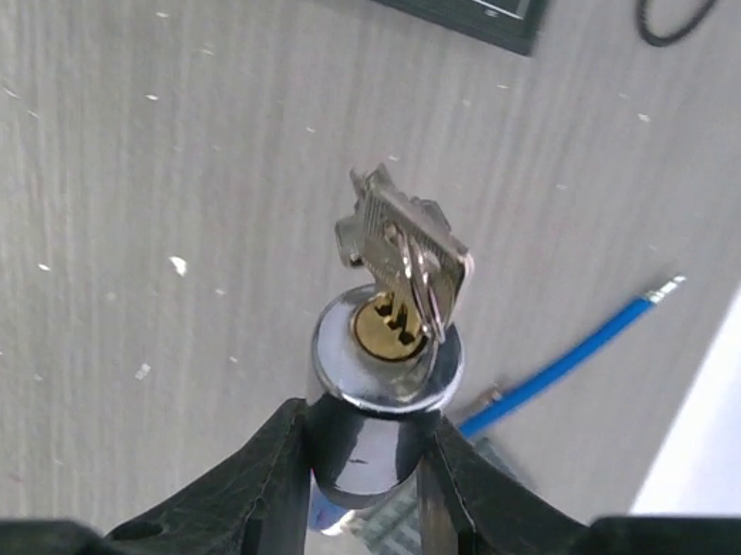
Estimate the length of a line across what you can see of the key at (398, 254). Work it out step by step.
Actual span: about 1.6 cm
Opposite edges: (378, 284), (435, 204)
Span in pixels = sqrt((435 - 378)^2 + (284 - 204)^2) = 98 px
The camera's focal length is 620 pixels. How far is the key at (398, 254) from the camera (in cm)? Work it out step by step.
Depth = focal length * actual span / span in pixels = 620 * 1.6 / 98 = 10.1 cm
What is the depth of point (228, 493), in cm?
8.5
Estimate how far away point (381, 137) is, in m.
0.34
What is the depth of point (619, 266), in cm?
48.1
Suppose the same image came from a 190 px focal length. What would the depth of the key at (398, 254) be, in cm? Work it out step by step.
Depth = focal length * actual span / span in pixels = 190 * 1.6 / 98 = 3.1 cm
